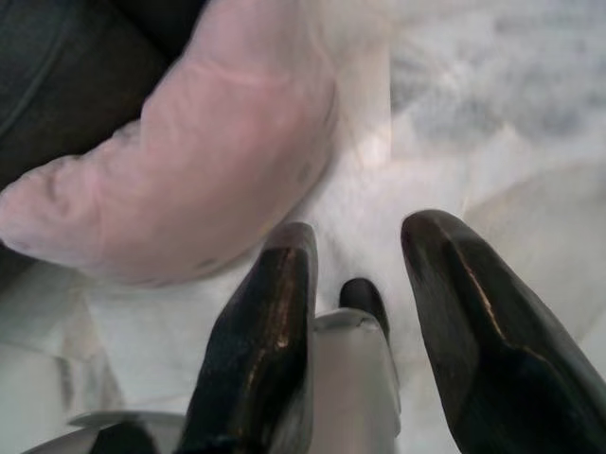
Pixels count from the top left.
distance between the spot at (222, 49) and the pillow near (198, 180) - 13 centimeters
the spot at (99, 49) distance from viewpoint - 35 centimeters
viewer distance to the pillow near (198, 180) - 41 centimeters
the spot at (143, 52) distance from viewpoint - 38 centimeters
